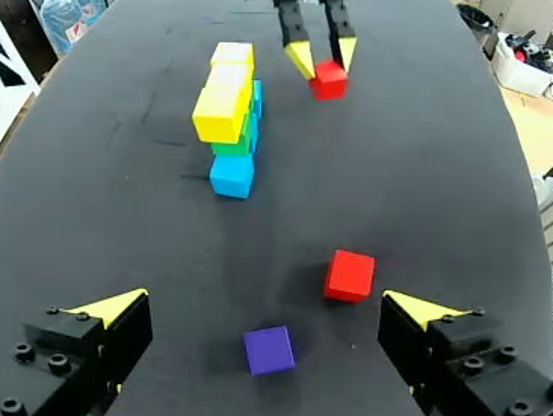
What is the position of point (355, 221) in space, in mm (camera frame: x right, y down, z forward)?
(70, 13, 275)

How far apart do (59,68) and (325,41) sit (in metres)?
0.417

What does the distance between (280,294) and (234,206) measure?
0.088m

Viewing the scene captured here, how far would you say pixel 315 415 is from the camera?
0.203 meters

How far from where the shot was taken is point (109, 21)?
0.440m

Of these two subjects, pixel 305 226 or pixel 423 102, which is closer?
pixel 305 226

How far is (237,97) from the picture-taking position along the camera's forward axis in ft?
0.729

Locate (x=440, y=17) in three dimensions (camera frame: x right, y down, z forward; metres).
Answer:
(0.302, -0.333, 0.442)

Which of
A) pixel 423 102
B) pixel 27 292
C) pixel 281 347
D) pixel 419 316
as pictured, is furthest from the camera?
pixel 423 102

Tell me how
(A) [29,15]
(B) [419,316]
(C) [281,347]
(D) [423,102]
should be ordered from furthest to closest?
(A) [29,15] → (D) [423,102] → (C) [281,347] → (B) [419,316]

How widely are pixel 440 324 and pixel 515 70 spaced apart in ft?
6.545

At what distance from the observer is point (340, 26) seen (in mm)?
287

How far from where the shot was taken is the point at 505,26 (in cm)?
132.0

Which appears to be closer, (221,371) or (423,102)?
(221,371)

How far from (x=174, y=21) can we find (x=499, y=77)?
1.863 m

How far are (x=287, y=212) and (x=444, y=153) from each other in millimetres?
186

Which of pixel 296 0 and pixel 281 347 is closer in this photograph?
pixel 281 347

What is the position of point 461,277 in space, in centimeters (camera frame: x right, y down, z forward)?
(16.7, 6.6, 24.9)

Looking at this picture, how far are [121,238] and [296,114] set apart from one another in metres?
0.218

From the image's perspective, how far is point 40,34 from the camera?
1353 millimetres

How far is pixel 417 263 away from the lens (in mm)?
256

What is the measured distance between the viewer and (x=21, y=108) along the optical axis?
1329 millimetres

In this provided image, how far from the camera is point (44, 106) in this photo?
347 mm
